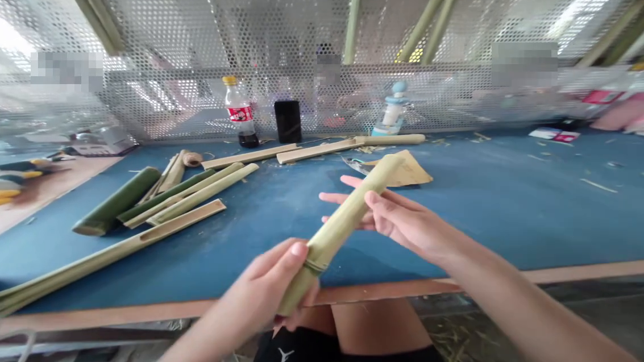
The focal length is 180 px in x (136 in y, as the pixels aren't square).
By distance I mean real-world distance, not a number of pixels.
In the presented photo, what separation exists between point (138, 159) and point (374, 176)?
0.658 metres

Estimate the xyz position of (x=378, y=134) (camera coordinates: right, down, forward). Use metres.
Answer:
(0.182, -0.202, 0.611)

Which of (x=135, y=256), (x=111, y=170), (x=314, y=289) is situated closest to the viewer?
(x=314, y=289)

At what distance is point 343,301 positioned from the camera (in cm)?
22.1

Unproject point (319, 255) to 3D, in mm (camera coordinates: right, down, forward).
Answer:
(-3, 97, 179)

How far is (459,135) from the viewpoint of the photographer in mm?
666

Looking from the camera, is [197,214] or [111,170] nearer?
[197,214]

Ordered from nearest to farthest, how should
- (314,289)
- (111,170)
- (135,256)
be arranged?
(314,289), (135,256), (111,170)

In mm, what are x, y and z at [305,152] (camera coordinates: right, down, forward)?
(-50, -105, 504)

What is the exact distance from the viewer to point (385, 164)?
0.214 metres

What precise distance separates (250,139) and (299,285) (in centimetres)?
51.2

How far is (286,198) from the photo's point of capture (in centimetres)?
36.2

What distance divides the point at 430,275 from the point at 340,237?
0.164m

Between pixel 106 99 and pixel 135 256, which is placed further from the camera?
pixel 106 99

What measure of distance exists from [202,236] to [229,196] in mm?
116

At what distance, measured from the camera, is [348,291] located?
22.5 cm

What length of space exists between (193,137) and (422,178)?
0.718 metres

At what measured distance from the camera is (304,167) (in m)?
0.465

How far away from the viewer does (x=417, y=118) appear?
781mm

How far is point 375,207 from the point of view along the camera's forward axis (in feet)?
0.620

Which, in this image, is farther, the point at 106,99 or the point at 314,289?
the point at 106,99

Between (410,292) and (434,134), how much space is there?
64.9cm

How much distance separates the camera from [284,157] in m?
0.485
